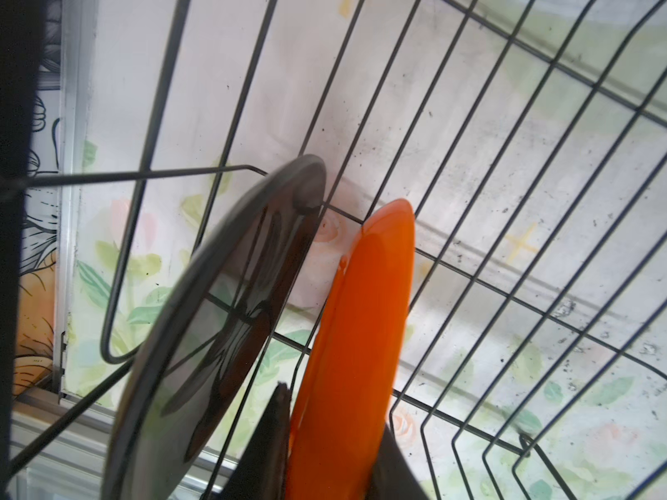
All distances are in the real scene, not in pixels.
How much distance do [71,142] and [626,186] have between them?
0.43 metres

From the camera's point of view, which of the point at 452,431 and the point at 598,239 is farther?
the point at 452,431

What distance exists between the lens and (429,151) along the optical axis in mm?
180

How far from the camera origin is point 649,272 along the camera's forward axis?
19.6 cm

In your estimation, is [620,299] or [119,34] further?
[620,299]

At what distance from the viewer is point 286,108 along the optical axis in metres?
0.18

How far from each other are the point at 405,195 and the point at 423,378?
0.14 meters

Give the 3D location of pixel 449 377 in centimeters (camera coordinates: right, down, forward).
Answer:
(9.2, 9.5, 23.1)

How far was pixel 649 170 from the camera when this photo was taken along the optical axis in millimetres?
177

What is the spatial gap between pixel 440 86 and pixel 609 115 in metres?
0.10

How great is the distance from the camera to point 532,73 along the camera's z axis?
0.541 feet

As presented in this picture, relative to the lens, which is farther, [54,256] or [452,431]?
[54,256]

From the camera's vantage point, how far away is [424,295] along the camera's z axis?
21.1cm

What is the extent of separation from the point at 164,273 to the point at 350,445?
8.32 inches

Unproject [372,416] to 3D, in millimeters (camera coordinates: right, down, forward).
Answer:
(9, 36, 66)

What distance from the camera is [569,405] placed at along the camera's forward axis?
233mm

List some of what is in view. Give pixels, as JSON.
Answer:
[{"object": "black plate", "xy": [210, 324]}]

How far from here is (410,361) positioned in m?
0.23
